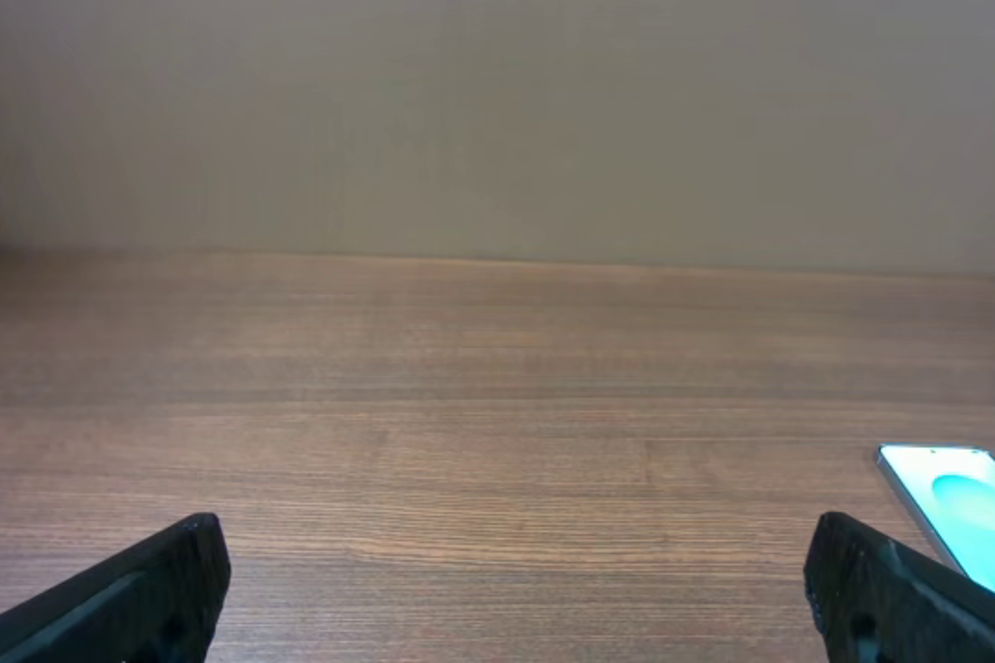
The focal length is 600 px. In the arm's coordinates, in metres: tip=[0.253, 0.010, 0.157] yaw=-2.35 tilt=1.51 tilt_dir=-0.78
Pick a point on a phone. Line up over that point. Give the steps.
Phone: at (994, 533)
Spot straight below the gripper: below the image
Offset right in the image ≈ 0.260 m
Offset up in the image ≈ 0.157 m
Image right, in the arm's axes = (cos(yaw), sin(yaw)) = (cos(-2.35), sin(-2.35)) = (-0.703, -0.711)
Image up, in the arm's axes = (-sin(yaw), cos(yaw)) = (0.711, -0.703)
Move = offset right × image right + offset up × image up = 0.260 × (-0.703, -0.711) + 0.157 × (0.711, -0.703) = (-0.071, -0.295) m
New position = tip + move = (0.253, 0.010) + (-0.071, -0.295) = (0.182, -0.285) m
Distance to move = √((-0.071)² + (-0.295)²) = 0.303 m
Already lined up (within 0.02 m)? 0.303 ≥ 0.02, so no
